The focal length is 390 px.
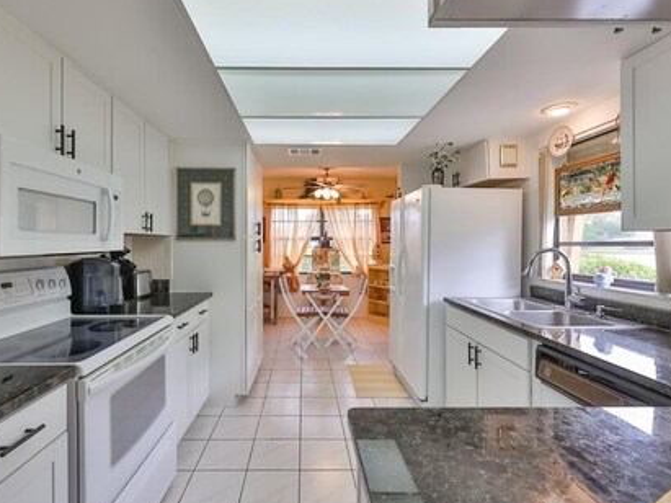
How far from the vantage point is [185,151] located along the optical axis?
9.48 feet

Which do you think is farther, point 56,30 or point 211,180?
point 211,180

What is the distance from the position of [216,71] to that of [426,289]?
1.98m

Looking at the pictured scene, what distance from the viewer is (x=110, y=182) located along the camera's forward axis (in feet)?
5.67

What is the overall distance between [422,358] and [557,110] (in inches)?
72.5

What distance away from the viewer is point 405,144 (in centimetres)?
315

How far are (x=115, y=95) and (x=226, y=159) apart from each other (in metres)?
0.99

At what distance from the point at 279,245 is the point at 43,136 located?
4525 mm

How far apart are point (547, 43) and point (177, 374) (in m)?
2.33

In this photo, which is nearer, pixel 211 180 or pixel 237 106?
pixel 237 106

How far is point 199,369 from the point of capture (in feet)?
8.58

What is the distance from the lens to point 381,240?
19.8 ft

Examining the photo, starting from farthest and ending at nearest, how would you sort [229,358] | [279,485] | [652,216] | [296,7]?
[229,358]
[279,485]
[652,216]
[296,7]

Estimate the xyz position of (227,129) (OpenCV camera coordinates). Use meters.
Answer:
(-0.76, -0.87, 2.65)

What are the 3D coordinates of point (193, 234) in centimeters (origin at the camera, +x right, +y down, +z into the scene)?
(-109, -14, 292)

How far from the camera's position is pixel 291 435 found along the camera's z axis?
2.55 meters

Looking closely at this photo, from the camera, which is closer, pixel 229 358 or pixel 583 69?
pixel 583 69

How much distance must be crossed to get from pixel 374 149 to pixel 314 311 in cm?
209

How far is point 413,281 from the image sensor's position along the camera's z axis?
304cm

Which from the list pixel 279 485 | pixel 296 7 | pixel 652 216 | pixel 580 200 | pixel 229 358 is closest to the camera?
pixel 296 7

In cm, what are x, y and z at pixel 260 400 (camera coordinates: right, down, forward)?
(-58, 112, 305)

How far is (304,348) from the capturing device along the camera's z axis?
439cm

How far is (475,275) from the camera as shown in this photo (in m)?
2.87
